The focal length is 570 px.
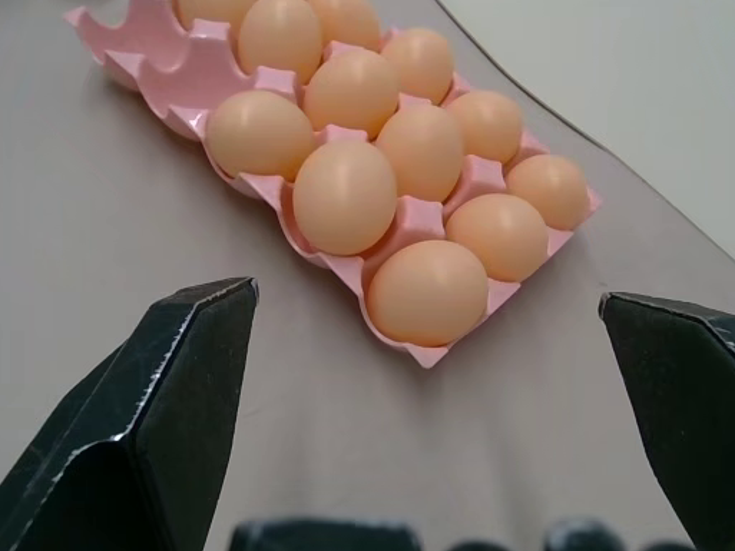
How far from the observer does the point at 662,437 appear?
0.270 ft

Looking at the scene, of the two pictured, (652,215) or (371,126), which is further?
(652,215)

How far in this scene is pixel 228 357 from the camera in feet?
0.285

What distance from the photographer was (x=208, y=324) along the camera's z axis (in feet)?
0.253

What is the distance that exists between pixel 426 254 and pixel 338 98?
8.8 cm

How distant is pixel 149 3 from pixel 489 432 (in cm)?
25.2

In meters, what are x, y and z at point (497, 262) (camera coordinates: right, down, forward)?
(0.051, -0.005, 0.221)

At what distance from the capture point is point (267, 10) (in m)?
0.262

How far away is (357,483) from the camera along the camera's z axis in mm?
192

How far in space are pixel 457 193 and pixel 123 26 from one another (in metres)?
0.181

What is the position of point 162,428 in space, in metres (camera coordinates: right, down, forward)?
(-0.022, 0.017, 0.063)

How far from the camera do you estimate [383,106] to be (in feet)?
0.819

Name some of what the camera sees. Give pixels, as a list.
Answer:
- carton (158, 62)

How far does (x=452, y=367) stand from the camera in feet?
0.745

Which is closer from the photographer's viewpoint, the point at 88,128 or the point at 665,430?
the point at 665,430

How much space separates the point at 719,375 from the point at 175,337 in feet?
0.220

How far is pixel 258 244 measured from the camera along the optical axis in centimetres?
24.4

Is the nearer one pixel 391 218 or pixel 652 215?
pixel 391 218
